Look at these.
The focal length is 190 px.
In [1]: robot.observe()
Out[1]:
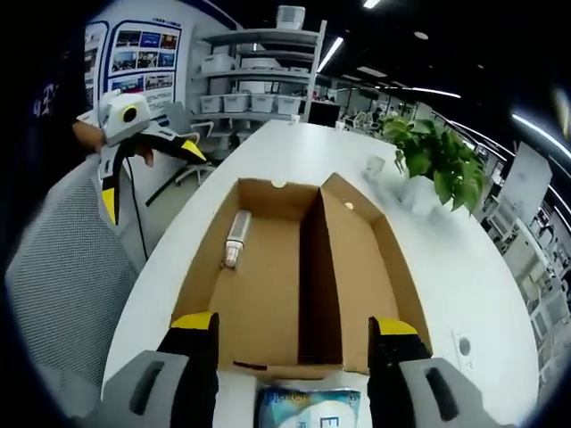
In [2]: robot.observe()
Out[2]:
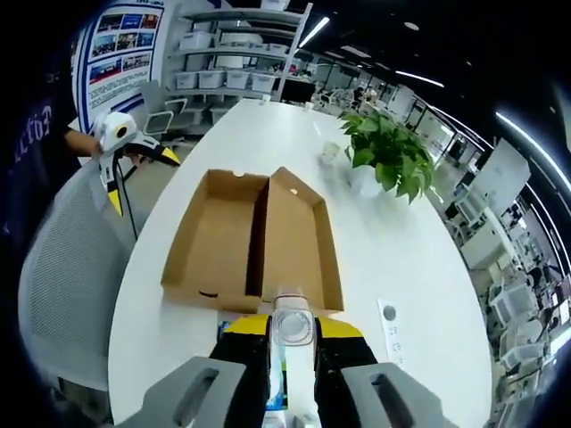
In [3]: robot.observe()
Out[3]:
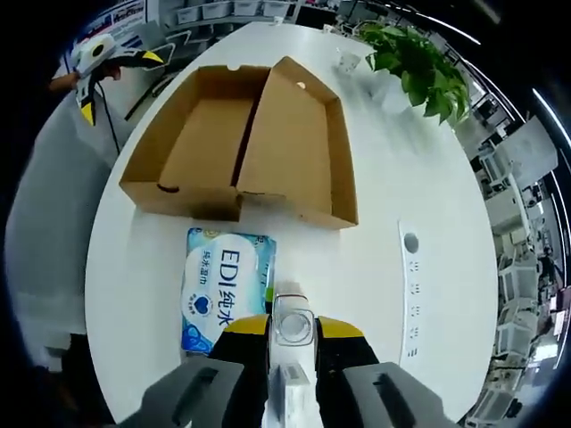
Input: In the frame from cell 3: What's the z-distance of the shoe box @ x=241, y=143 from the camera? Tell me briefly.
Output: It's roughly 28.9 cm from the lens.
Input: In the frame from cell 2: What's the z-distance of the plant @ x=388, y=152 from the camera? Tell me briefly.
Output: Maybe 48.4 cm.
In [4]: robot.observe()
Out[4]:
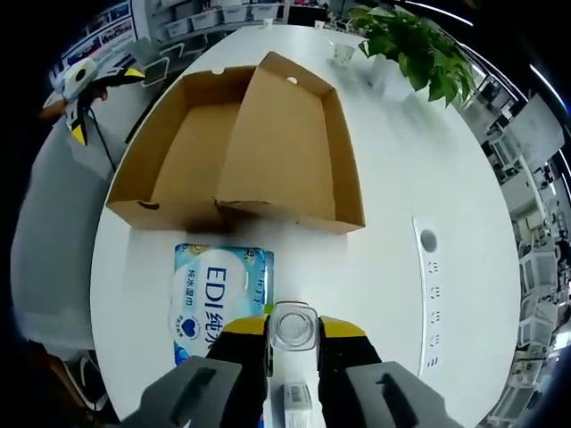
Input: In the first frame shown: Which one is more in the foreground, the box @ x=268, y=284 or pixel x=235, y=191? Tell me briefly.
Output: Closer: the box @ x=268, y=284
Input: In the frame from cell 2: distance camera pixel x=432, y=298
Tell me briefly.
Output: It's 43.3 cm away.
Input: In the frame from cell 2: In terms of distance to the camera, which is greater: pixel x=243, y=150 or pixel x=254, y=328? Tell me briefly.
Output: The farther one is pixel x=243, y=150.
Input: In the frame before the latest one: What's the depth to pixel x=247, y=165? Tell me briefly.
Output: 17.9 cm from the camera.
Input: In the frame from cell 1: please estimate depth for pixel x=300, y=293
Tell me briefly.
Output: I'd say 26.6 cm.
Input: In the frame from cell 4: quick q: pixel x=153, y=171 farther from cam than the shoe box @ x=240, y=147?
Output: Yes
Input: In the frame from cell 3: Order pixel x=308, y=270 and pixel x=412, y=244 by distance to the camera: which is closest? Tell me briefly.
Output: Pixel x=308, y=270 is closer.
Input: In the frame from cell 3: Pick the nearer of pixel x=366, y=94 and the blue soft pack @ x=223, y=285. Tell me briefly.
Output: The blue soft pack @ x=223, y=285.
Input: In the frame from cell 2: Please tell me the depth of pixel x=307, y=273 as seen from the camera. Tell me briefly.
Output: Roughly 35.1 cm.
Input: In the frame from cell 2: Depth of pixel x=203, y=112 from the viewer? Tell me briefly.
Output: It's 191.4 cm away.
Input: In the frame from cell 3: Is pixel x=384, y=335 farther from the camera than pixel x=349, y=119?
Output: No
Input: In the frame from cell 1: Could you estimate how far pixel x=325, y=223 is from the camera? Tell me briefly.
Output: The depth is 26.2 cm.
